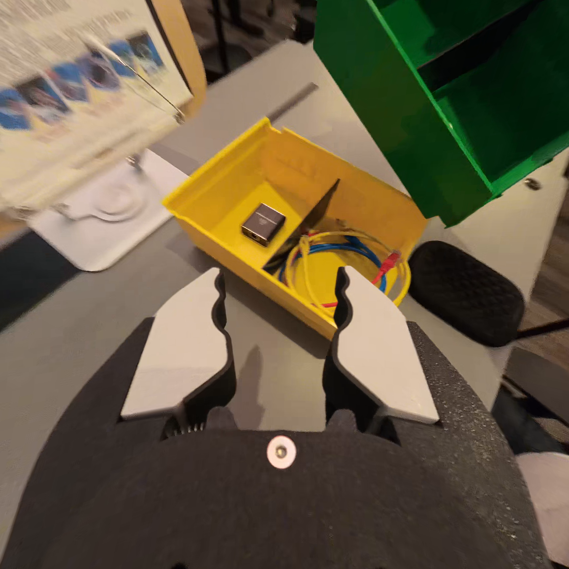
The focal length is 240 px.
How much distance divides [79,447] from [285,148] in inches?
16.19

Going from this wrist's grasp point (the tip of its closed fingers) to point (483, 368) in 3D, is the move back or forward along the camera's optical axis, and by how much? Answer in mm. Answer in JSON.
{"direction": "forward", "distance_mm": 204}

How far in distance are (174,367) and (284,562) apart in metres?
0.051

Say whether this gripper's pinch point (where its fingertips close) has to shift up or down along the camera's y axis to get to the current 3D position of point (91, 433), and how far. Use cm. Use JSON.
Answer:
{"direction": "down", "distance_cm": 4.3}

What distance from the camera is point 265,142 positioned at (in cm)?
38.7

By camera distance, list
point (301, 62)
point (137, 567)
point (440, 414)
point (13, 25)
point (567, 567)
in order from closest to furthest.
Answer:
1. point (137, 567)
2. point (440, 414)
3. point (13, 25)
4. point (567, 567)
5. point (301, 62)

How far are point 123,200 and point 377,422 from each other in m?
0.469

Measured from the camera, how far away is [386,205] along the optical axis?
0.346 m

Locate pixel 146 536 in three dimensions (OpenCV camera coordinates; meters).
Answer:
(-0.022, 0.041, 0.039)

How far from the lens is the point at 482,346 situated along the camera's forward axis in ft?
1.180

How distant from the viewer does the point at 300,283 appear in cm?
37.2

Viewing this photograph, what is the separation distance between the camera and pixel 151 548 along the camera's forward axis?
0.038m

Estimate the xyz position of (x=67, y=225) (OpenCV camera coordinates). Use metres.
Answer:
(-0.338, -0.092, 0.372)

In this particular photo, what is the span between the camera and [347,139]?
1.674ft

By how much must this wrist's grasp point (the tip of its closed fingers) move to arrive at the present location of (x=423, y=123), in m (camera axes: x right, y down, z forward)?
(0.136, -0.148, 0.089)

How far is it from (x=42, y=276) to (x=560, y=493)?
0.776 metres

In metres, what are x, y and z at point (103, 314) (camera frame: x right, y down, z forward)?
(-0.249, 0.041, 0.329)

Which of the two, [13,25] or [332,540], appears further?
[13,25]

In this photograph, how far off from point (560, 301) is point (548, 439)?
1216 millimetres

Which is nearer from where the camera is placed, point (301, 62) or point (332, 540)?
point (332, 540)

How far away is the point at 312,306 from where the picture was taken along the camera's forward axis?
9.89 inches

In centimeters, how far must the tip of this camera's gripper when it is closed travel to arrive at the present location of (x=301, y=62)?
72.7

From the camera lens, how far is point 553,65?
27.1cm

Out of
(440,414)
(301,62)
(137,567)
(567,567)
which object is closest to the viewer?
(137,567)

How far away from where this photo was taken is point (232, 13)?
1.883 meters

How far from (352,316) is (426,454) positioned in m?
0.046
